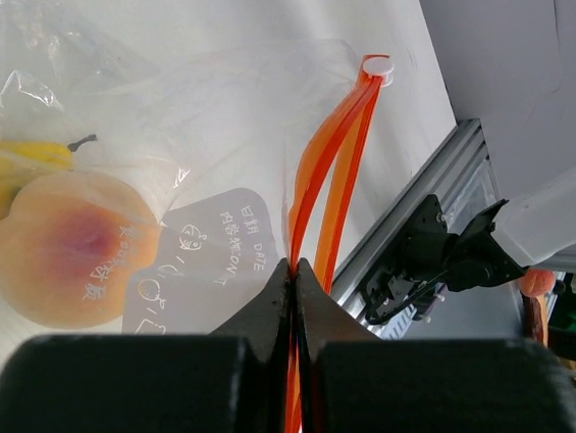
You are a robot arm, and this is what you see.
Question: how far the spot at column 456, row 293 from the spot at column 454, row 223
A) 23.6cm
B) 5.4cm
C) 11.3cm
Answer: C

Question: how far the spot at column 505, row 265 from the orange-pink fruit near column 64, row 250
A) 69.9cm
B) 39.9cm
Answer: B

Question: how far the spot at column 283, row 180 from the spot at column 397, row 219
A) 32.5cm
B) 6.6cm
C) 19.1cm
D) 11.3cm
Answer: C

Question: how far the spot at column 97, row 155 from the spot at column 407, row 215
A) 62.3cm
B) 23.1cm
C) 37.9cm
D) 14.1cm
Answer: C

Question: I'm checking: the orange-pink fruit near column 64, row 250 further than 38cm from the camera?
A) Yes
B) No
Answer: B

